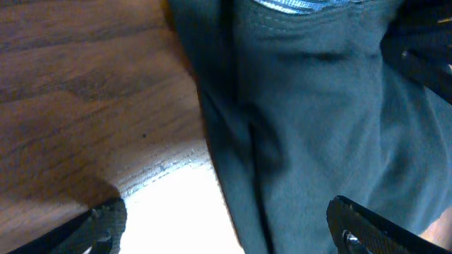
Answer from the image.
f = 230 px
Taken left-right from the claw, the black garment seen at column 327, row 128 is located 0.063 m right.
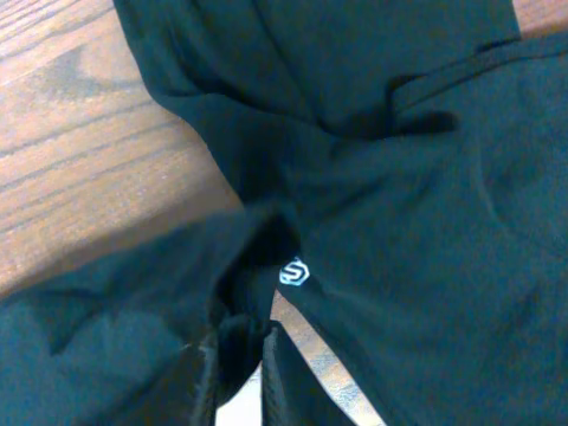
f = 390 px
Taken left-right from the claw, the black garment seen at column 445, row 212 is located 0.102 m right.
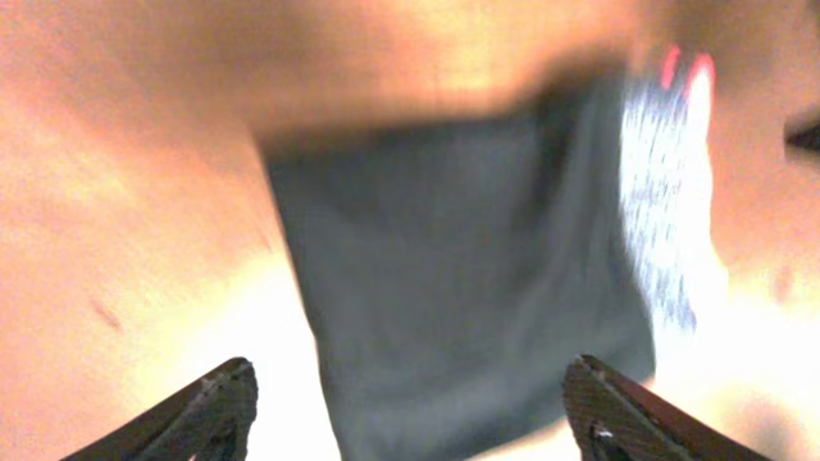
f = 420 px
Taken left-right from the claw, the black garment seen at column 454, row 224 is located 0.025 m right.
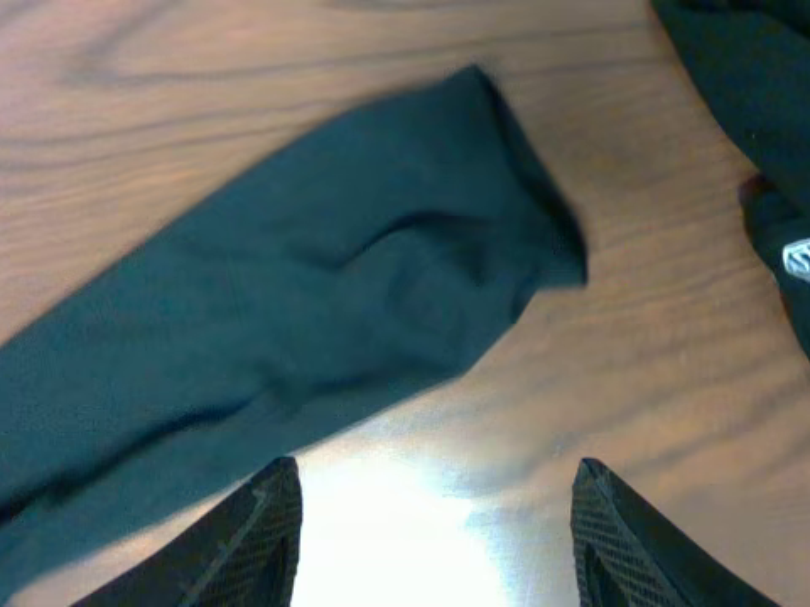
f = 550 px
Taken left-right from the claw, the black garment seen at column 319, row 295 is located 0.056 m left.
